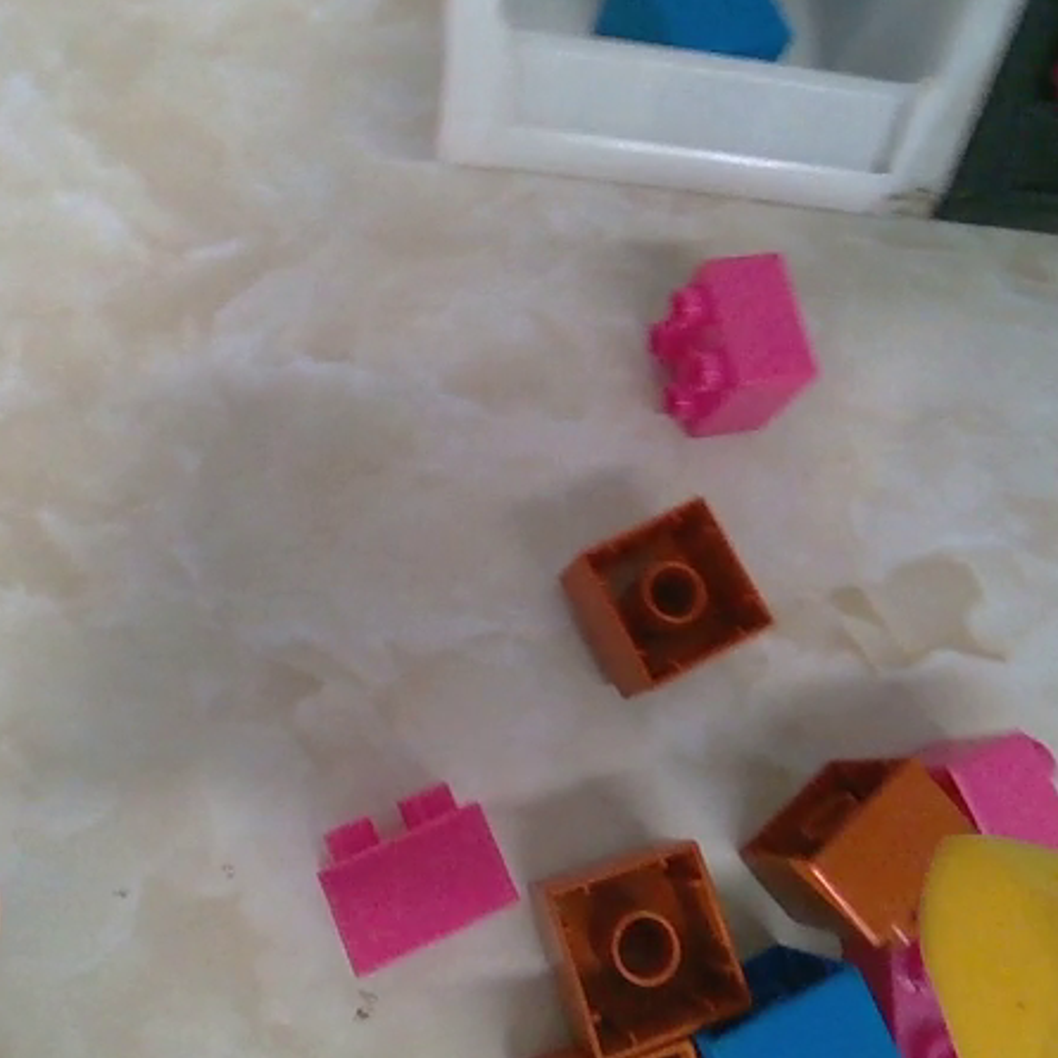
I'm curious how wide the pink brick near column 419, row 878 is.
21 millimetres
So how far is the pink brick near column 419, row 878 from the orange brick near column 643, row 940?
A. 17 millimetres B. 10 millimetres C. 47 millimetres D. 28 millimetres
C.
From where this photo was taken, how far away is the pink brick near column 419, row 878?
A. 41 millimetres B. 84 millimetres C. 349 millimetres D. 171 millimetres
D.
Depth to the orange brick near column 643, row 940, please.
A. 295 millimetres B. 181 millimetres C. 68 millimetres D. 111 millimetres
B.
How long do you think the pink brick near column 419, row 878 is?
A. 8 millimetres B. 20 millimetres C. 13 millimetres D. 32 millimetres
D.
